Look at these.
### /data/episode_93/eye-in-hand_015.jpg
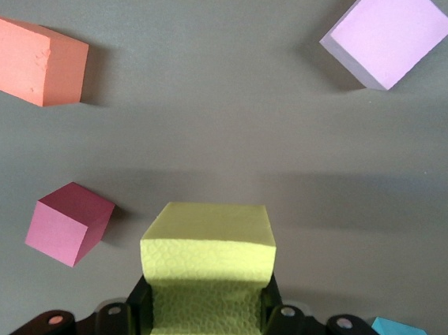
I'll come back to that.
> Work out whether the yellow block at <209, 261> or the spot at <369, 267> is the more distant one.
spot at <369, 267>
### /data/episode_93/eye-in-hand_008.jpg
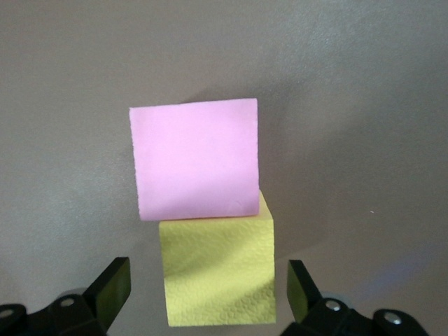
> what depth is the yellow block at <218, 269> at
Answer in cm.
14.1
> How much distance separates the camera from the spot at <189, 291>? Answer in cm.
14.3
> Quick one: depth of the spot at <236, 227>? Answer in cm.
13.7
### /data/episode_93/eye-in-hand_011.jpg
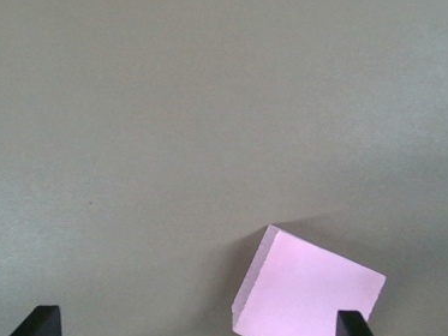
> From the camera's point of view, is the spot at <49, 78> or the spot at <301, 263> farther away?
spot at <49, 78>
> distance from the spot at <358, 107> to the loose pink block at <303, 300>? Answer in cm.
13.8
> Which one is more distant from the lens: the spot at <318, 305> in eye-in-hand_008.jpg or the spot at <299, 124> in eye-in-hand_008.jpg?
spot at <299, 124> in eye-in-hand_008.jpg
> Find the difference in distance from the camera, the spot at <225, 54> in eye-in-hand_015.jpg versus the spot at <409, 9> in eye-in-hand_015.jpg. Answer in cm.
8.4
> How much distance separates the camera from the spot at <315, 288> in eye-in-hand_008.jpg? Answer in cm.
12.0
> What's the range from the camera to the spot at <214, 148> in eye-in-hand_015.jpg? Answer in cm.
33.1
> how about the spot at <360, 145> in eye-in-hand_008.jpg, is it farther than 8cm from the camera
yes
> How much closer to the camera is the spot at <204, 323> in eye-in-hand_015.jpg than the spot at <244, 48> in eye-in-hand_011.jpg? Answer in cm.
18.5
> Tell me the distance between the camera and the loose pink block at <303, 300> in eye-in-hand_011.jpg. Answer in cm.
24.8
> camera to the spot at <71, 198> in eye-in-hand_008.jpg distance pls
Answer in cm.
20.4
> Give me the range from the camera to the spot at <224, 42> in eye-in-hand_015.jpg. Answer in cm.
29.9
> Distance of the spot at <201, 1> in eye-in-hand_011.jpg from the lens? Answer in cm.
31.8
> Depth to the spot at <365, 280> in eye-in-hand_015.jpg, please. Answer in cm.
34.9
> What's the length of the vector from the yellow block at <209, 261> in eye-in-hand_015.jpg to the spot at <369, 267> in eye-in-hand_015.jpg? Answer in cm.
28.8
